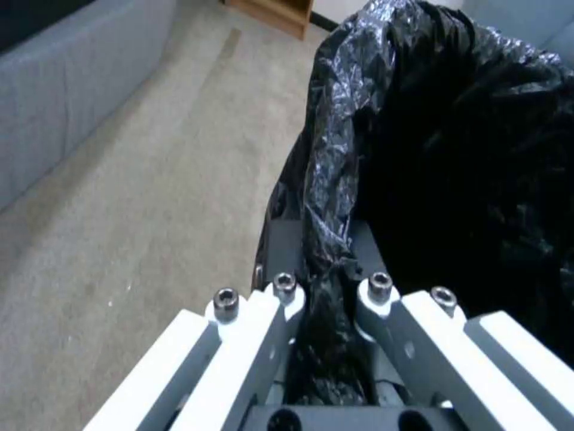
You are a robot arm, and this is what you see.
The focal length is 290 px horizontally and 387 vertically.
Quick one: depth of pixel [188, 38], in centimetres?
101.1 centimetres, roughly.
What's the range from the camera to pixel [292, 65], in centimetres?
It's about 120.1 centimetres away.
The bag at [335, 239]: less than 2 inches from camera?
no
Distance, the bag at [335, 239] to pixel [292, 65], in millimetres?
About 1193 millimetres, straight-line.
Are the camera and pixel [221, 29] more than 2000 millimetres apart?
no
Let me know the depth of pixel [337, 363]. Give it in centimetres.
Roughly 9.2 centimetres from the viewpoint.
